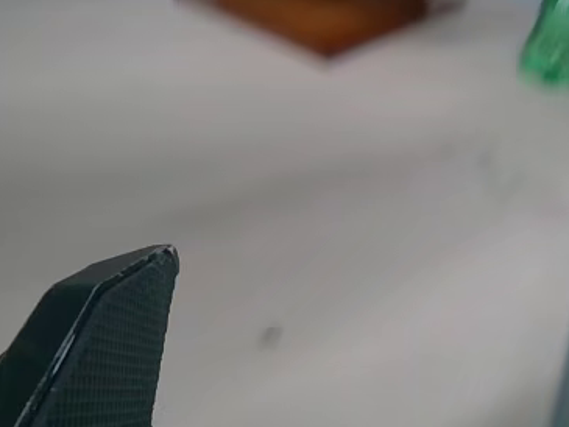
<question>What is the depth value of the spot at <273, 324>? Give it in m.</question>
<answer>0.249 m.</answer>
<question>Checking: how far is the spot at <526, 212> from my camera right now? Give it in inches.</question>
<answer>13.7 in.</answer>
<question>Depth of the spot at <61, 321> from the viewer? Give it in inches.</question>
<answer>2.8 in.</answer>
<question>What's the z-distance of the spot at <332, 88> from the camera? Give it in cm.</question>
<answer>44.4 cm.</answer>
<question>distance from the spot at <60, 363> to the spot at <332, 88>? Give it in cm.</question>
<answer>39.7 cm.</answer>
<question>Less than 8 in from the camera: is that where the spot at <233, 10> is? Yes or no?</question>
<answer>No.</answer>
